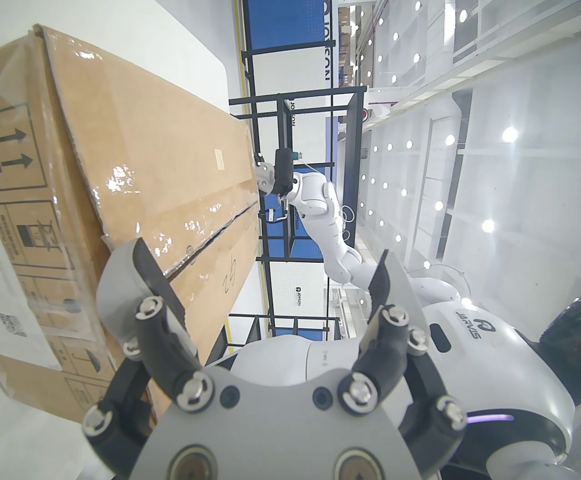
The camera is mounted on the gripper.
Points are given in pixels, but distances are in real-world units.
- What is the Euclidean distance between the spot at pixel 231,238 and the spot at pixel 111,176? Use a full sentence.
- The distance separating the spot at pixel 231,238 and the spot at pixel 111,176 is roughly 18 cm.
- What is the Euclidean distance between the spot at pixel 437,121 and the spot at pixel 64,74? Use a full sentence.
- The distance separating the spot at pixel 437,121 and the spot at pixel 64,74 is roughly 584 cm.
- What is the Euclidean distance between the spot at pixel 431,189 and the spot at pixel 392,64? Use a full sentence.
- The distance separating the spot at pixel 431,189 and the spot at pixel 392,64 is roughly 281 cm.
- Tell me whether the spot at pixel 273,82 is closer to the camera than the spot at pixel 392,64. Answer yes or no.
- Yes
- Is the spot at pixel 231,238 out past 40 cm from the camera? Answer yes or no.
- No
